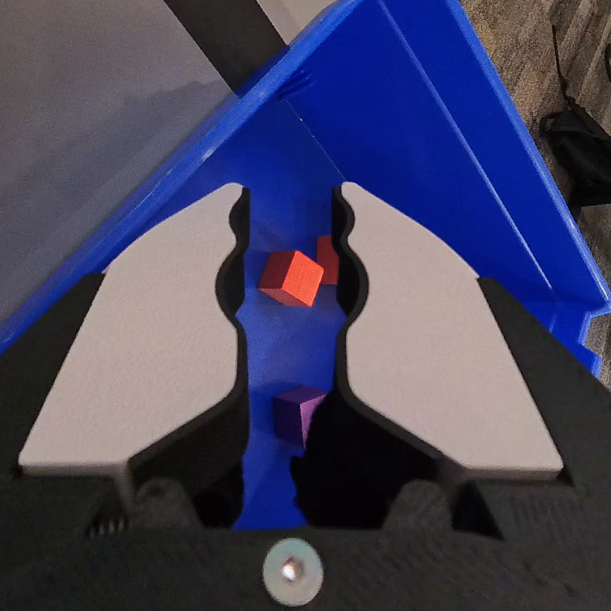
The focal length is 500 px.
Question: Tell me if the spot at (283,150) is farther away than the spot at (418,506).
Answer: yep

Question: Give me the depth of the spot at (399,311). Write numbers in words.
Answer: nine centimetres

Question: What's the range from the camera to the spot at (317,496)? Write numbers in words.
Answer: twenty-five centimetres

